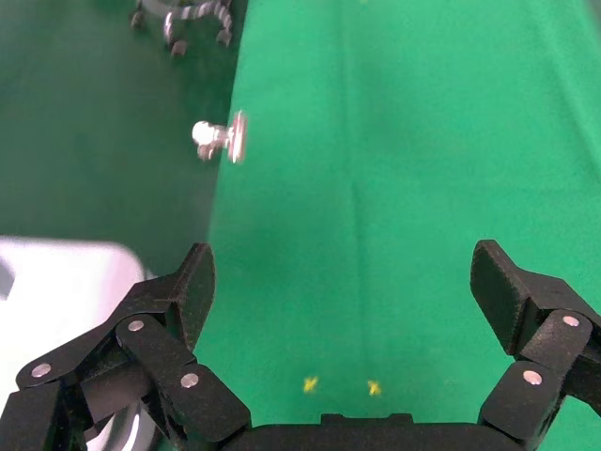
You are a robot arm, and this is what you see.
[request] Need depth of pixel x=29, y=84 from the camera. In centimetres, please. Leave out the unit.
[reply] 126
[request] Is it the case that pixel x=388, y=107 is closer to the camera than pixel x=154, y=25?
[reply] Yes
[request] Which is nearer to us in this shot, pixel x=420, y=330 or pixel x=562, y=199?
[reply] pixel x=420, y=330
